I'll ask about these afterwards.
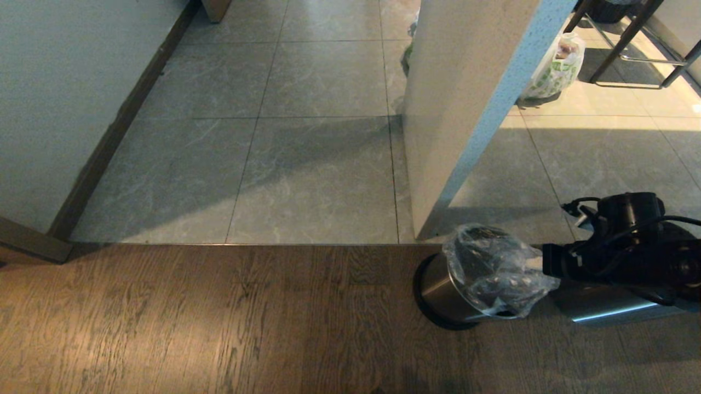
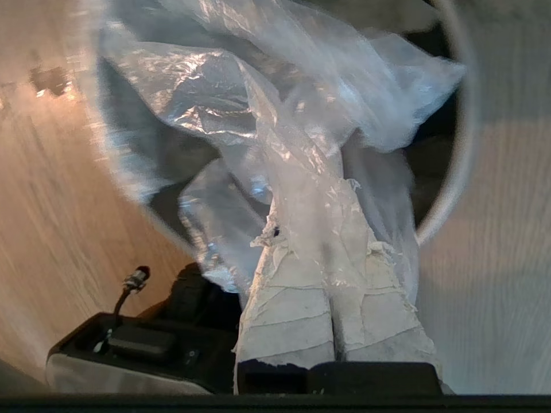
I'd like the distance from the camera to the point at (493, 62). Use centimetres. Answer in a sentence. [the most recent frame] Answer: The depth is 38.9 cm.
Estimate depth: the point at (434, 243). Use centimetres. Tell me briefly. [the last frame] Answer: Maybe 50.7 cm.
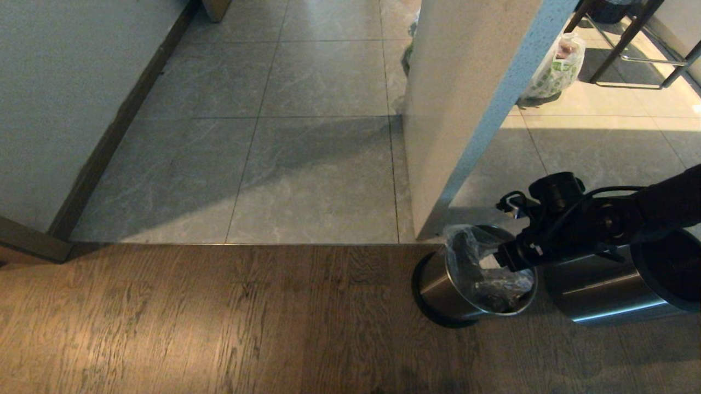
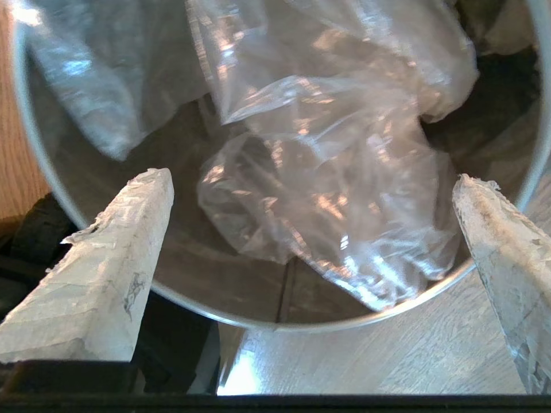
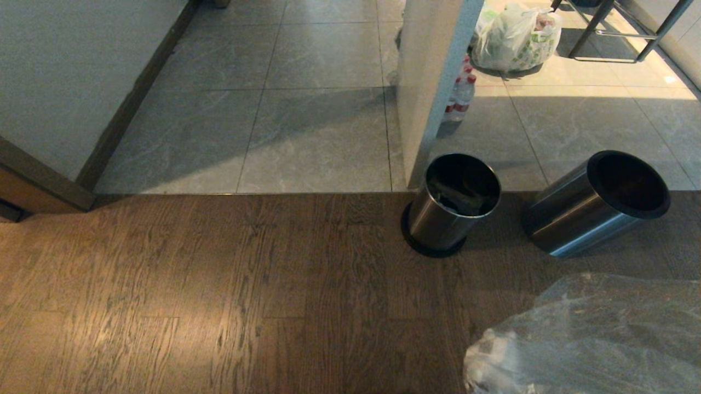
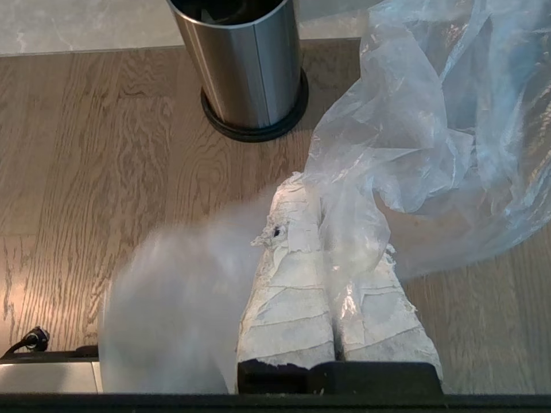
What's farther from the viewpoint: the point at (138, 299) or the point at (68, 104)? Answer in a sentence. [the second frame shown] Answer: The point at (138, 299) is further.
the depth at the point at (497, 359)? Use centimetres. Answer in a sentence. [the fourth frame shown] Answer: The depth is 64.8 cm.
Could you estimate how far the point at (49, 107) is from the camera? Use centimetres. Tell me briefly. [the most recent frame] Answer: Approximately 84.5 cm.
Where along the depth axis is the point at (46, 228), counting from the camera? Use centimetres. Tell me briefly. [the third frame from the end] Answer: Estimated at 46.8 cm.
